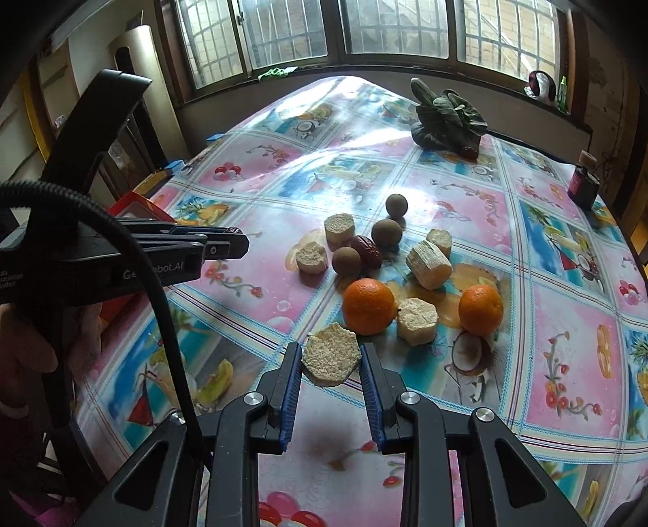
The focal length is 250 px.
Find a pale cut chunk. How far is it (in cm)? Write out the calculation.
Location: (331, 352)
Opposite edges: (310, 379), (350, 331)
Apparent size = √((350 - 310)² + (379 - 331)²) = 62 px
Actual size ≈ 3.0 cm
Distance from the camera = focal length × actual size / apparent size = 250 × 3.0 / 62 = 12.1 cm
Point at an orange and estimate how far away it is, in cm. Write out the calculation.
Location: (369, 310)
Opposite edges: (360, 279), (376, 333)
Apparent size = √((376 - 360)² + (333 - 279)²) = 56 px
Actual size ≈ 3.4 cm
Distance from the camera = focal length × actual size / apparent size = 250 × 3.4 / 56 = 15.2 cm
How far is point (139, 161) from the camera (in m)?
1.249
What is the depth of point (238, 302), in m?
0.190
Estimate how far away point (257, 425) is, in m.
0.068
